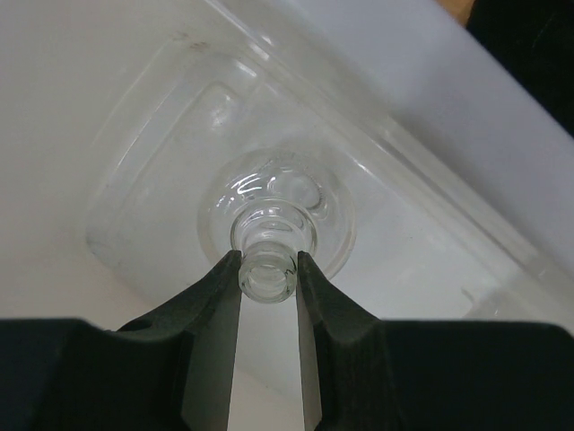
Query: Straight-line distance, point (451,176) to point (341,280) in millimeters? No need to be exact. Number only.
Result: 103
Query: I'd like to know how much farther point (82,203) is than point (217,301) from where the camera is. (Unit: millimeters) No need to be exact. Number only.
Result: 158
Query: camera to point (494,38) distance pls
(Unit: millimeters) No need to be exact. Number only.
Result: 189
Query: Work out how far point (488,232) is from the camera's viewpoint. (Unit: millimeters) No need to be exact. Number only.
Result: 236
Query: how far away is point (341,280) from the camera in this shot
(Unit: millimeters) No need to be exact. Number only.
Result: 254
